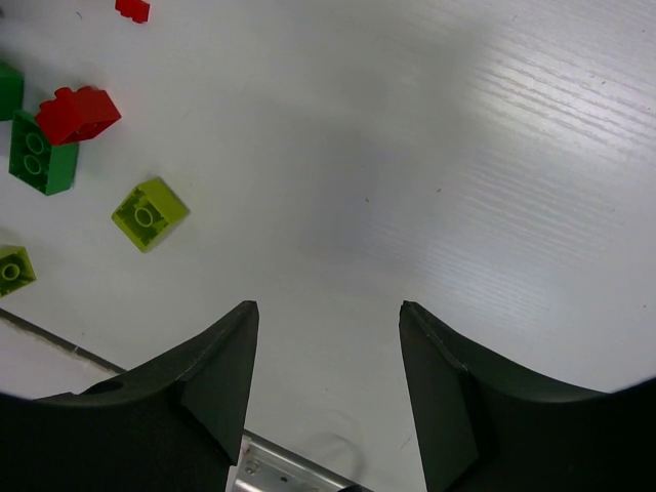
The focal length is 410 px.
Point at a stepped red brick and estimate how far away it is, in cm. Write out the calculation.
Location: (76, 117)
Opposite edges: (44, 133), (107, 94)
Apparent size = sqrt((107 - 44)^2 + (133 - 94)^2) = 74 px
Actual size ≈ 4.4 cm
Distance from the camera = focal length * actual size / apparent size = 410 * 4.4 / 74 = 24.4 cm
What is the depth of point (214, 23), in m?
0.220
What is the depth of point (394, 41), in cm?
20.2
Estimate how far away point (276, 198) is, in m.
0.254
